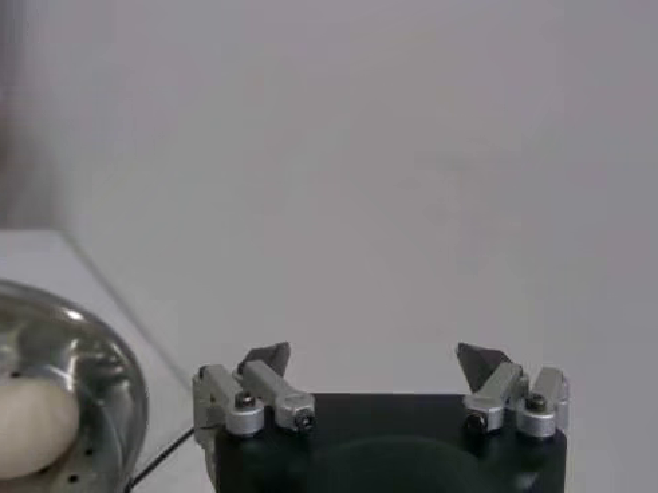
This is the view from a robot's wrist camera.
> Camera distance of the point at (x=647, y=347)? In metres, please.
0.312
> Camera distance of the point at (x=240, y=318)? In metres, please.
0.587
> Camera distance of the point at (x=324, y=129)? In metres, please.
0.477
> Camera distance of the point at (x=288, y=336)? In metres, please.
0.536
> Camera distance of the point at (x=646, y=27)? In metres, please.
0.298
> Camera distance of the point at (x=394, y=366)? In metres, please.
0.449
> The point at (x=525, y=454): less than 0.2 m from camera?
yes
